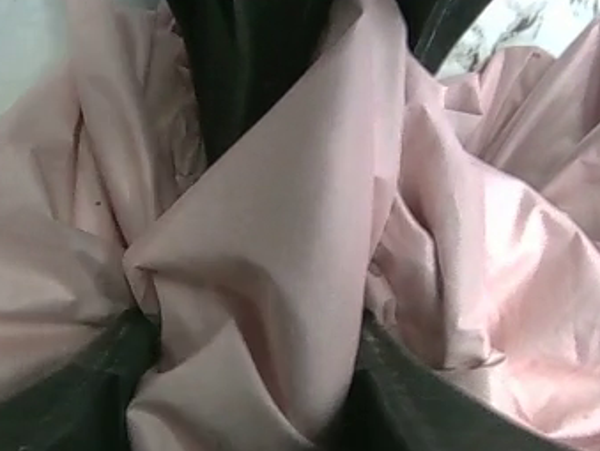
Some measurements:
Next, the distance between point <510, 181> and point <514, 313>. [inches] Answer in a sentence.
They're about 1 inch apart.

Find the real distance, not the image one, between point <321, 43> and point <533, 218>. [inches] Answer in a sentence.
They're about 2 inches apart.

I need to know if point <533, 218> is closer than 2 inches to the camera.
No.

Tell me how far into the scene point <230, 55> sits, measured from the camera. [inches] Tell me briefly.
About 5 inches from the camera.

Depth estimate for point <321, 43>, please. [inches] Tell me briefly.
Maybe 4 inches.

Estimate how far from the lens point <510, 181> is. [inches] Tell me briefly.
Somewhere near 5 inches.

